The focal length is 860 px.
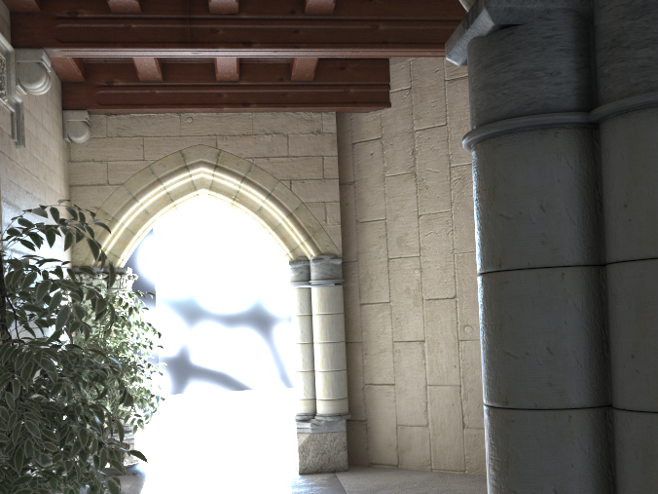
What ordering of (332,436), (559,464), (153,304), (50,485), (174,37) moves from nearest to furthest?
(559,464) < (50,485) < (174,37) < (332,436) < (153,304)

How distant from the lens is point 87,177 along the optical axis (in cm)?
693

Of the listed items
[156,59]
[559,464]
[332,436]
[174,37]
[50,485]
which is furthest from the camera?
[332,436]

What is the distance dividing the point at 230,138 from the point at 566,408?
592cm

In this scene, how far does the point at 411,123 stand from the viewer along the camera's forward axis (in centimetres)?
697

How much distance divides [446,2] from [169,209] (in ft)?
9.35

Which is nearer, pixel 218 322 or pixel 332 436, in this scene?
pixel 332 436

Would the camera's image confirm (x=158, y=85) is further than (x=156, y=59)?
Yes

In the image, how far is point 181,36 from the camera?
5.47 meters

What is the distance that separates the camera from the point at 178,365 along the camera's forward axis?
8.70 metres

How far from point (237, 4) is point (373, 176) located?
2219mm

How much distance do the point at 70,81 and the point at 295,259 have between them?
2208 millimetres

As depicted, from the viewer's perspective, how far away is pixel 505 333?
143 centimetres

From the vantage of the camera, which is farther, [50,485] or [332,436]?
[332,436]

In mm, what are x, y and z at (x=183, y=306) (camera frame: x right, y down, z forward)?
(-1463, 603, 8756)

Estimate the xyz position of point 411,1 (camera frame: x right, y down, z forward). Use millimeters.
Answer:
(531, -1563, 5638)

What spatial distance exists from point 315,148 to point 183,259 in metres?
2.34

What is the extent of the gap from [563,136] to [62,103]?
237 inches

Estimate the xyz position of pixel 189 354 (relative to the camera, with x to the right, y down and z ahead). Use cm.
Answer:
(-141, 108, 872)

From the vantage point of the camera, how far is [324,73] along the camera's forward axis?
7061mm

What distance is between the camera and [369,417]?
7.10 meters

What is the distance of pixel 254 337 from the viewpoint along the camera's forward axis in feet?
28.9

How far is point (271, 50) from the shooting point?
5535 millimetres
